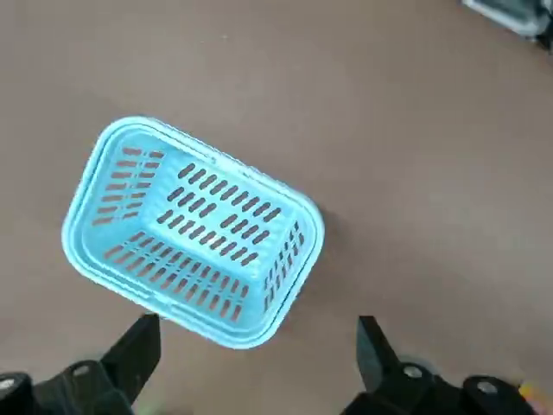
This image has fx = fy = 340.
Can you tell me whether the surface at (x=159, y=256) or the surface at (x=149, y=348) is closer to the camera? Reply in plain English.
It's the surface at (x=149, y=348).
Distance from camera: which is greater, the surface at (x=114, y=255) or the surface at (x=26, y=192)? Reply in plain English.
That's the surface at (x=26, y=192).
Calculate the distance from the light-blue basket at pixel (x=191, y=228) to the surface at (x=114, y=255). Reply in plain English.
The distance is about 153 millimetres.
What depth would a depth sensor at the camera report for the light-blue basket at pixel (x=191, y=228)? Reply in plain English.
The light-blue basket at pixel (x=191, y=228) sits about 625 millimetres away.
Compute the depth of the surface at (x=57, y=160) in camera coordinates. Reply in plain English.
I'd say 616 millimetres.
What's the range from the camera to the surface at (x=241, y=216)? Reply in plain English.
616 millimetres.
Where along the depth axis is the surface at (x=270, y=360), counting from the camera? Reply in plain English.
Depth: 662 millimetres.
